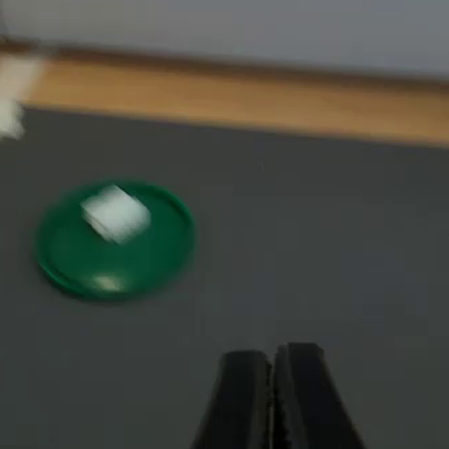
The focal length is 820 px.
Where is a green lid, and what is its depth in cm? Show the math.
Pixel: (87, 265)
Edges: (35, 241), (194, 241)
Size in pixels = 194 − 35 = 159 px
Actual size ≈ 8.8 cm
Distance = focal length × actual size ÷ size in pixels = 820 × 8.8 ÷ 159 = 45.4 cm
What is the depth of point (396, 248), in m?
0.465
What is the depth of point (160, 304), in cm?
43.4
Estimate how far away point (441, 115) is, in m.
0.550
